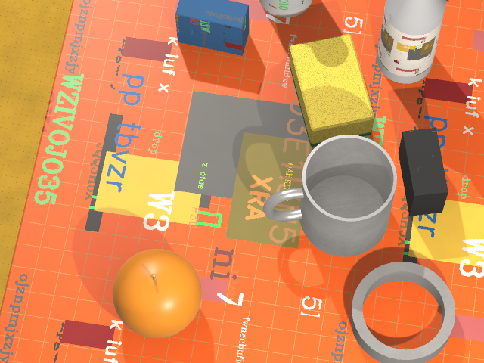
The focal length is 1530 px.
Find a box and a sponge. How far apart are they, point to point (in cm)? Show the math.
Box: pixel (213, 24), depth ≈ 150.6 cm
Sponge: pixel (330, 88), depth ≈ 149.4 cm
Offset across the image ≈ 13.1 cm
Depth offset = 150.6 - 149.4 = 1.2 cm
Straight-line distance = √(offset across the image² + depth offset²) = √(13.1² + 1.2²) = 13.2 cm
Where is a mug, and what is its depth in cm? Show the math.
Position in the image: (344, 192)
Edge pixels: (303, 168), (388, 221)
Span in the image = √((388 - 303)² + (221 - 168)²) = 100 px
Actual span ≈ 9.8 cm
Distance from the camera = focal length · actual span / span in the image = 1530 · 9.8 / 100 = 149.9 cm
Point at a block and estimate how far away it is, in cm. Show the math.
Position in the image: (423, 172)
Edge pixels: (415, 130), (430, 213)
Span in the image = √((430 - 415)² + (213 - 130)²) = 84 px
Actual span ≈ 8.3 cm
Distance from the camera = focal length · actual span / span in the image = 1530 · 8.3 / 84 = 151.2 cm
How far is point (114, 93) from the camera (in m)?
1.537
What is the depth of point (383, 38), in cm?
149.4
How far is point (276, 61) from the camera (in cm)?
155.0
